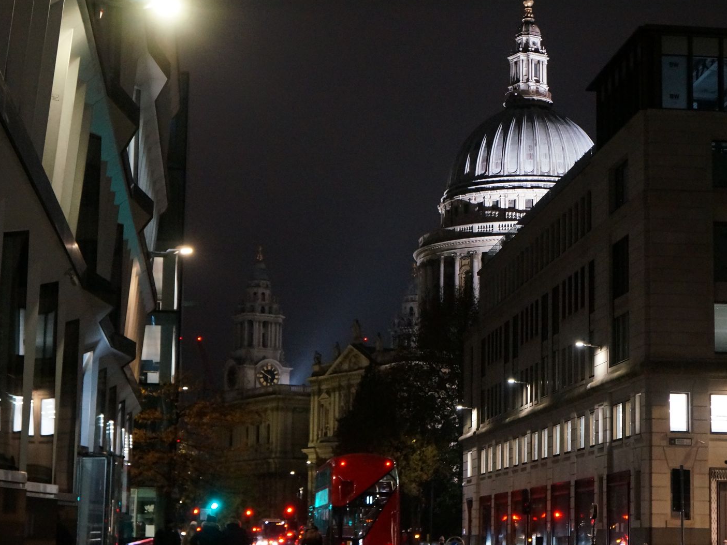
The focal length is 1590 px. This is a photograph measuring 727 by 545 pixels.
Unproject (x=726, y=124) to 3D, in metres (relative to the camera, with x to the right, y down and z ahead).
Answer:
(13.93, -5.69, 60.61)

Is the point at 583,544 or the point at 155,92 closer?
the point at 155,92

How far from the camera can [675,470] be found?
157 ft

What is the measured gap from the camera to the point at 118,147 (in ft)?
114

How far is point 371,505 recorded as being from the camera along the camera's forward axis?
5644 centimetres

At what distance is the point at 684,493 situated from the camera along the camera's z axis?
4774cm

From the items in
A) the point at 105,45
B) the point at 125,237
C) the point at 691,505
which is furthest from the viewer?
the point at 691,505

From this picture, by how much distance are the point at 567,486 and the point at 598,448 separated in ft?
20.1

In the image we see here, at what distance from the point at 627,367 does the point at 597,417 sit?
6225mm

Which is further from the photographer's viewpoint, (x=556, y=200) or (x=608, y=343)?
(x=556, y=200)

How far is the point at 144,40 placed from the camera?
131ft

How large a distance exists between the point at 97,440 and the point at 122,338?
2.82m

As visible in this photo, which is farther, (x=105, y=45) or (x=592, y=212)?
(x=592, y=212)

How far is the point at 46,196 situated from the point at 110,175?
40.1 feet

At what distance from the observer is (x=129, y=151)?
4405cm

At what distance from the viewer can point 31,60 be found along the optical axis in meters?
23.1

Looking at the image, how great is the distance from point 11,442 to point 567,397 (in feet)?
168

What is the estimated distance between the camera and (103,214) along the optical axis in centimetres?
3657

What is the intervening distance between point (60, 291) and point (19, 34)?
363 inches

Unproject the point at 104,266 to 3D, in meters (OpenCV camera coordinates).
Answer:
(-6.11, -0.13, 37.78)

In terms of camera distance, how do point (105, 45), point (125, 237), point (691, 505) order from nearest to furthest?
1. point (105, 45)
2. point (125, 237)
3. point (691, 505)

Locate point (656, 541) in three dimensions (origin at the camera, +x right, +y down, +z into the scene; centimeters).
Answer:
(1089, 1000, 5863)

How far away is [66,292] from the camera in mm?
30801
